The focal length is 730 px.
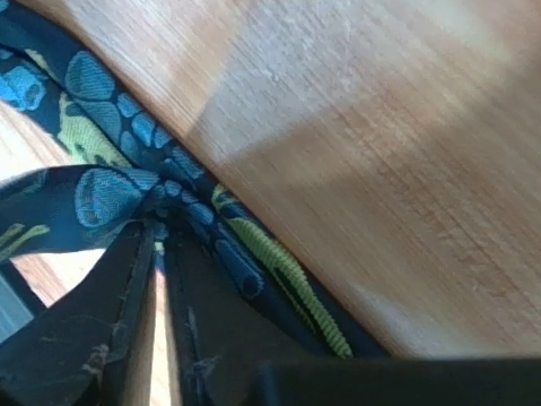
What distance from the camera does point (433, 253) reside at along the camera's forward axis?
0.104m

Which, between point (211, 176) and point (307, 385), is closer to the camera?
point (307, 385)

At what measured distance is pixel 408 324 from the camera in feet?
0.386

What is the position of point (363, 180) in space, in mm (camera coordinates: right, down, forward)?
(12, -3, 104)

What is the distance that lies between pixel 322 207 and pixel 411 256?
0.62 inches

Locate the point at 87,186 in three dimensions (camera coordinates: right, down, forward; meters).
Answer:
(-0.036, -0.003, 0.139)

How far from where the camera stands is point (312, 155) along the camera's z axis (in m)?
0.109

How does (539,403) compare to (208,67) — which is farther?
(208,67)

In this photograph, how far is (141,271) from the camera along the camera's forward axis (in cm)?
11.6

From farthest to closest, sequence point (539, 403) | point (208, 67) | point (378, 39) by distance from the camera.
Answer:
1. point (208, 67)
2. point (378, 39)
3. point (539, 403)

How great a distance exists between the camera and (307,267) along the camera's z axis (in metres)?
0.129

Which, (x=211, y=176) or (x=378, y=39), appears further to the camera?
(x=211, y=176)

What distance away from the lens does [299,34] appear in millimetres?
95

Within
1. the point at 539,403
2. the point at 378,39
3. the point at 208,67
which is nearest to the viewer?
the point at 539,403

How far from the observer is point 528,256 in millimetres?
92

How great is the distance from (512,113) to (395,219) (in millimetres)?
28

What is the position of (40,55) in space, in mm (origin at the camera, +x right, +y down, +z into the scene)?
(-47, -30, 141)

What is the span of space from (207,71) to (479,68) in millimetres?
48

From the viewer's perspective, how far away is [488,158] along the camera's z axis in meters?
0.086

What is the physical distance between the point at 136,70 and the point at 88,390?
0.074 m

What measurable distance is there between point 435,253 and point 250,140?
0.110 feet

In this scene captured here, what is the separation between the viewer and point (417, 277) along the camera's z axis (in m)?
0.109
